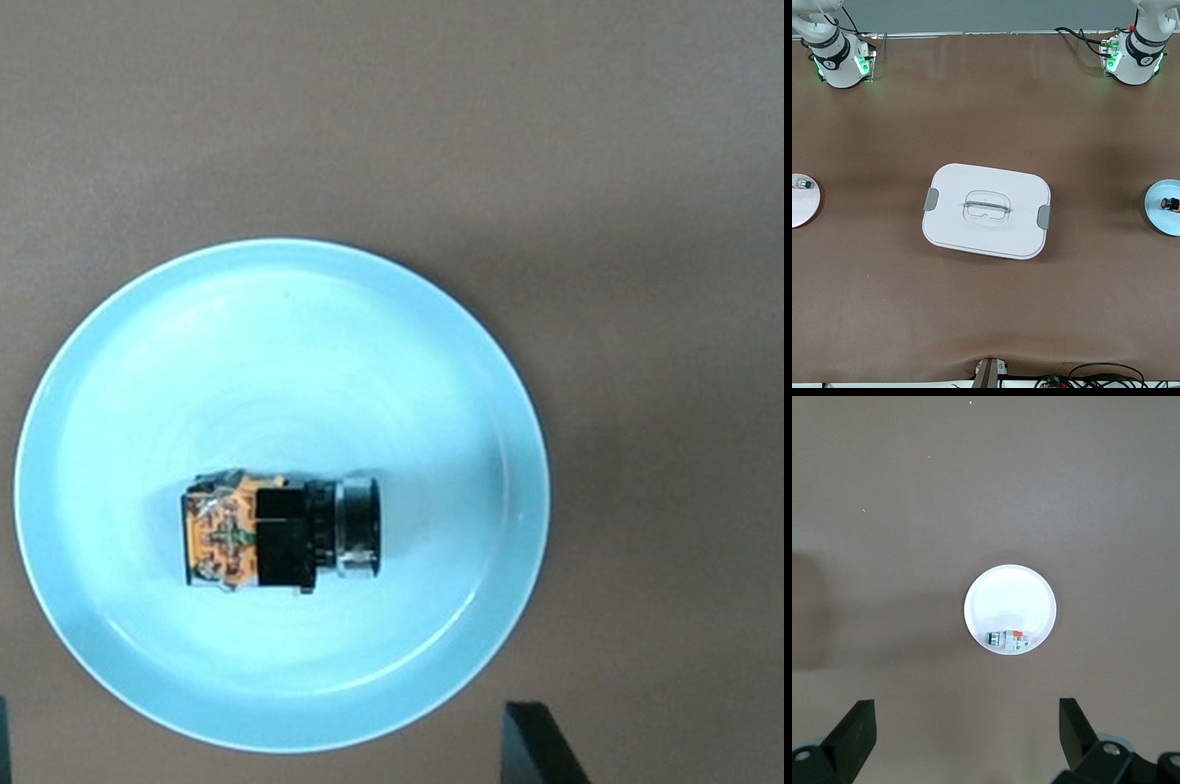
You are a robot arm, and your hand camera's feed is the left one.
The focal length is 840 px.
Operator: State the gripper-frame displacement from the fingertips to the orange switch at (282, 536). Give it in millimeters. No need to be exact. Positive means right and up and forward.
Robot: [+2, +17, +115]
